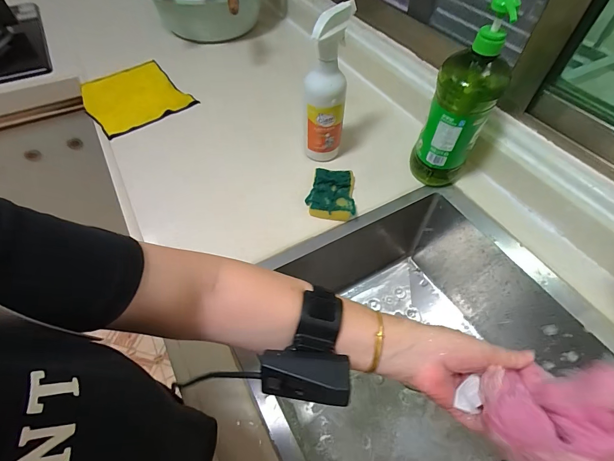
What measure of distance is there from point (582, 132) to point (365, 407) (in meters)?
0.64

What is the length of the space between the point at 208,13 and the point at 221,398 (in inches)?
32.55

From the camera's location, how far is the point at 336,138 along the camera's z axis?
583mm

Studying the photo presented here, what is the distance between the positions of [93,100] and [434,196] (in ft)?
2.33

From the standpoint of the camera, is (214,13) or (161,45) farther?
(161,45)

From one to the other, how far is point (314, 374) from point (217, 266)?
11.9 centimetres

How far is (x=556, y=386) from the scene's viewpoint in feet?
0.86

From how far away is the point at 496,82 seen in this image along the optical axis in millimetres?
441

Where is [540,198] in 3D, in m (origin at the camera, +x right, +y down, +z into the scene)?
(0.372, -0.051, 0.528)

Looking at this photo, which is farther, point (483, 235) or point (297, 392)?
point (483, 235)

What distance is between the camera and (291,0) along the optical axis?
0.91 m

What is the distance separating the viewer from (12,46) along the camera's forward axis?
890mm

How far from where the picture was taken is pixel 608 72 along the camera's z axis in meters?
0.70

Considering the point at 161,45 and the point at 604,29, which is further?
the point at 161,45

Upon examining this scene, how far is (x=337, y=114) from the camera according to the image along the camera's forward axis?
0.54 meters

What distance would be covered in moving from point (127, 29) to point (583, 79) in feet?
4.32

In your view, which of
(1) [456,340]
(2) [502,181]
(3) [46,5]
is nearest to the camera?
(1) [456,340]

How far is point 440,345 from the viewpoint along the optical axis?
295mm

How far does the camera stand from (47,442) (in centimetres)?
14.1

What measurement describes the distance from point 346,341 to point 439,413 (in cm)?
37.6

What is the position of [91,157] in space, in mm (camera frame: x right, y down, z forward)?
(-586, -199, 901)

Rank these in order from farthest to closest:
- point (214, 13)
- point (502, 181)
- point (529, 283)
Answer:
point (214, 13) > point (502, 181) > point (529, 283)

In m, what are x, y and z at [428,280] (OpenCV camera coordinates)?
(0.252, 0.103, 0.682)
